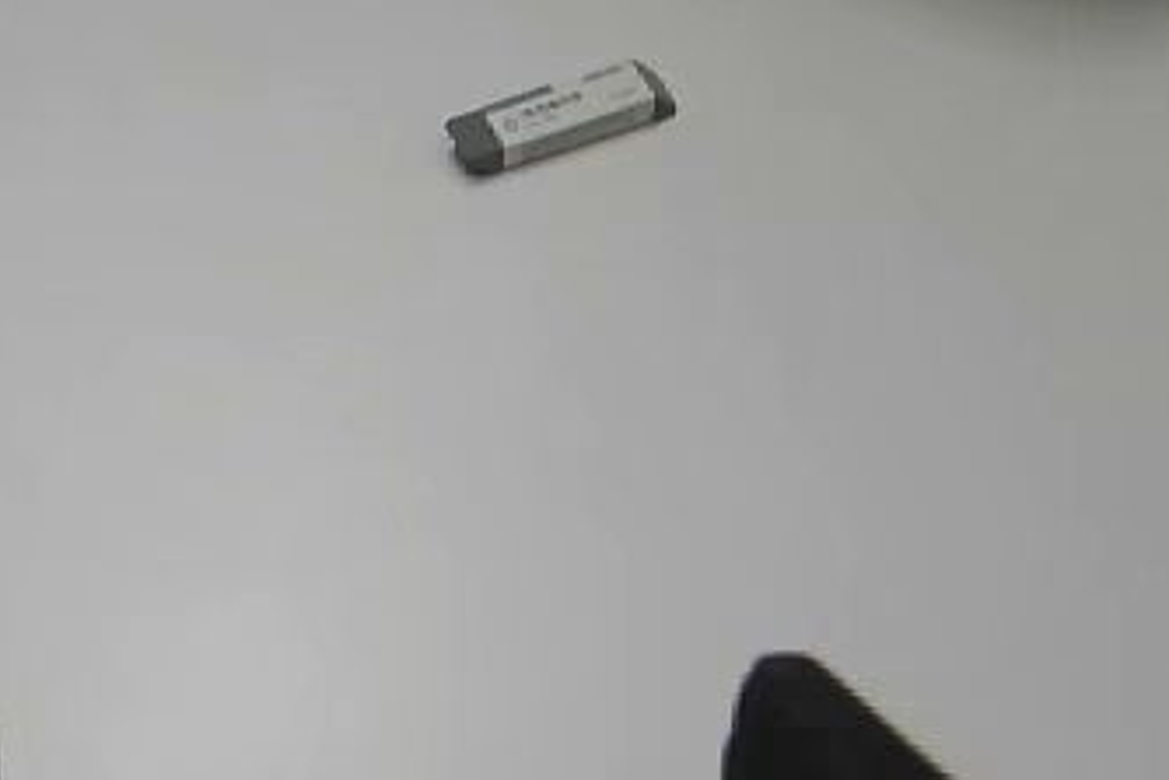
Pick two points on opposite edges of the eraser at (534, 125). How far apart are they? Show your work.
Real size ~ 6.0 cm
Endpoints: (455, 151), (661, 84)
Size in pixels = sqrt((661 - 455)**2 + (151 - 84)**2) = 217 px
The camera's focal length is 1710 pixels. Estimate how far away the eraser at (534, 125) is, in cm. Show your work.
Depth = focal length * real size / size in pixels = 1710 * 6.0 / 217 = 47.3 cm
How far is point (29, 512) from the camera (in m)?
0.393
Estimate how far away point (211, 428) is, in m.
0.405
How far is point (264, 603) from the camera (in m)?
0.380
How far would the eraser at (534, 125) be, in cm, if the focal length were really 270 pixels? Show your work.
Depth = focal length * real size / size in pixels = 270 * 6.0 / 217 = 7.5 cm
